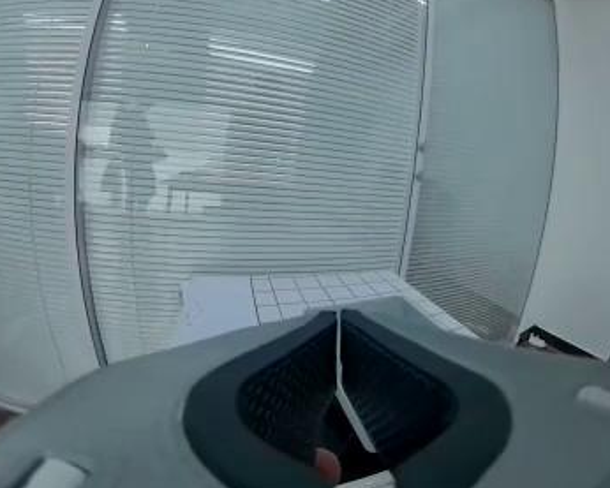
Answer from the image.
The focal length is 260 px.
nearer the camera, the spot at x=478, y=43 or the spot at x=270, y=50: the spot at x=270, y=50
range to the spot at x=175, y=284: 78.7 centimeters
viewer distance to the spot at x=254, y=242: 80.4 centimeters
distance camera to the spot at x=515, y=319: 139.6 centimeters
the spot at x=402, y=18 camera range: 66.1 centimeters
